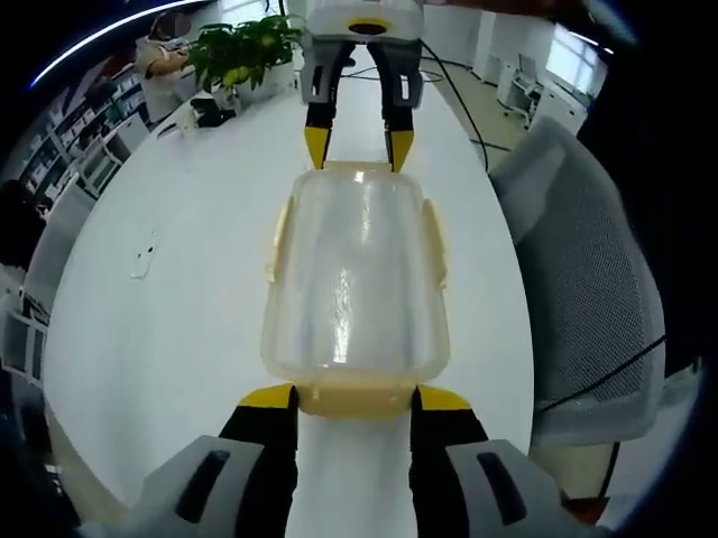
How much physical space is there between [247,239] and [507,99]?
11.924 ft

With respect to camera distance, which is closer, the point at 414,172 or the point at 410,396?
the point at 410,396

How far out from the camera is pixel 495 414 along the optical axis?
193mm

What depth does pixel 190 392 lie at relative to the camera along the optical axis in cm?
20.6

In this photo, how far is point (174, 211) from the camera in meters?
0.338

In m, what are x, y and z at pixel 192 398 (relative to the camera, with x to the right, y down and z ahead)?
(-0.192, 0.143, 0.203)

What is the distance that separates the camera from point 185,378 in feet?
0.700

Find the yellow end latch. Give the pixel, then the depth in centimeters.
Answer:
(356,398), 10.7 centimeters

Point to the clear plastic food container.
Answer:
[357, 280]

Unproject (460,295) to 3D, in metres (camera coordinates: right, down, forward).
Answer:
(0.121, 0.022, 0.256)

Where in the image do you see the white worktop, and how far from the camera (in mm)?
(168, 291), 265 mm

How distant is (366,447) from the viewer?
0.186 m

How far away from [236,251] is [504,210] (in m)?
0.435

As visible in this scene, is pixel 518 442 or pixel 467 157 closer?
pixel 518 442

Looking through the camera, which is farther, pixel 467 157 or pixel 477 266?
pixel 467 157

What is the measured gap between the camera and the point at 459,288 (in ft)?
0.851

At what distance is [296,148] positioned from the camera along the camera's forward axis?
0.389 meters

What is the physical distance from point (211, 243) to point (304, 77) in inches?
10.14

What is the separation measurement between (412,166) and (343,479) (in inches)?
17.23

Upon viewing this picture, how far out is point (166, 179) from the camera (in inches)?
15.46
